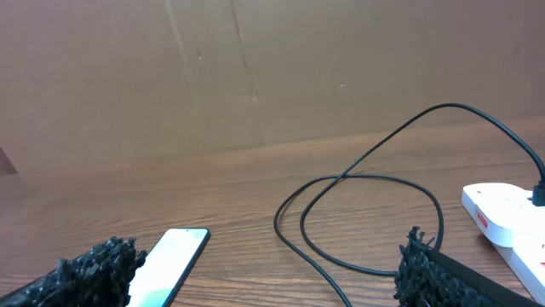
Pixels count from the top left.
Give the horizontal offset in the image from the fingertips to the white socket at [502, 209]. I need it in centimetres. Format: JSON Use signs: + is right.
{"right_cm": 22.6}
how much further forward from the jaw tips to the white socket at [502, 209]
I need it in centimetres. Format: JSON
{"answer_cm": 15.0}
